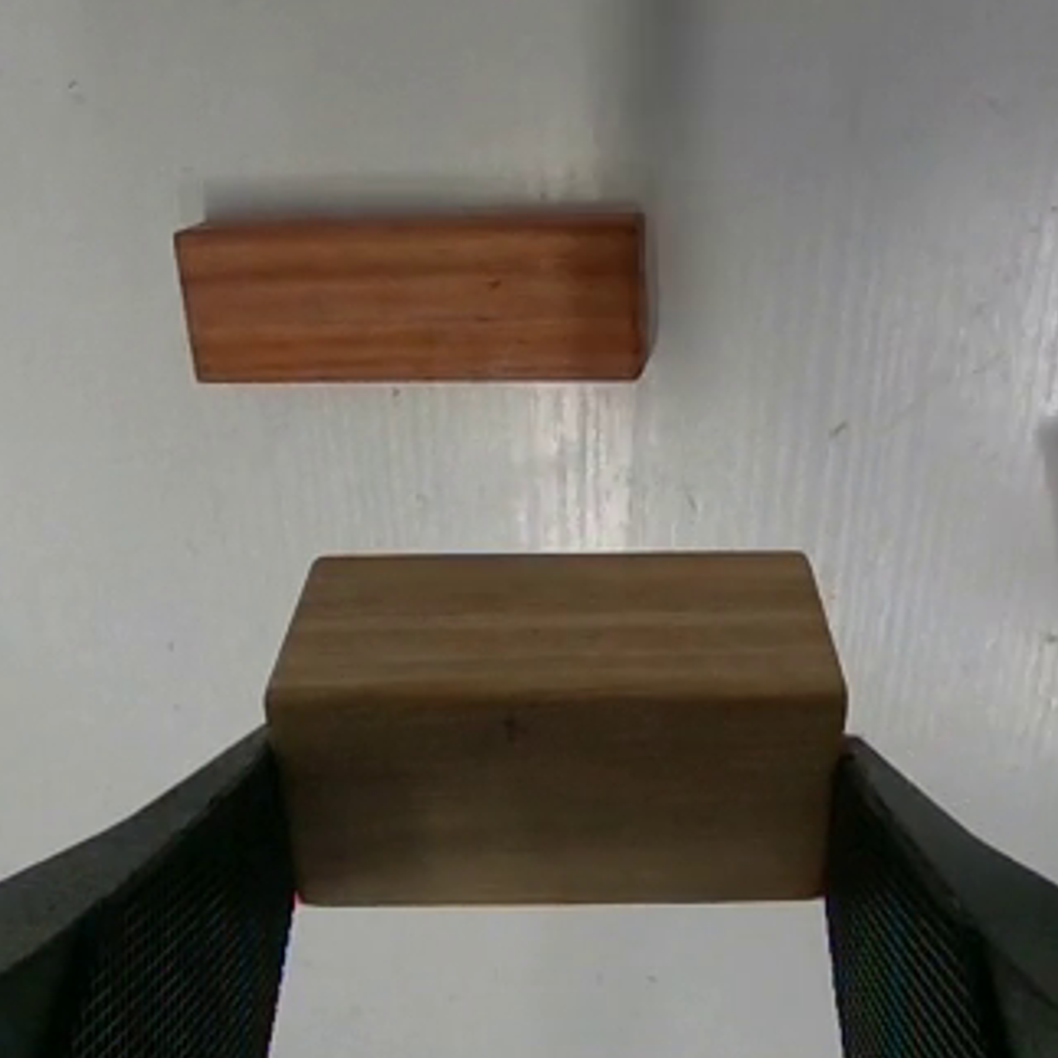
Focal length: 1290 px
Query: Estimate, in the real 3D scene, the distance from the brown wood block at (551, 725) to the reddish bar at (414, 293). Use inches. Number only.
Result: 5.4
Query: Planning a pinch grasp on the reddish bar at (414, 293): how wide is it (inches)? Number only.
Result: 1.2
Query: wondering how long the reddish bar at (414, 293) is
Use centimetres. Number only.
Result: 9.1
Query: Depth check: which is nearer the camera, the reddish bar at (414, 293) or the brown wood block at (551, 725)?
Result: brown wood block
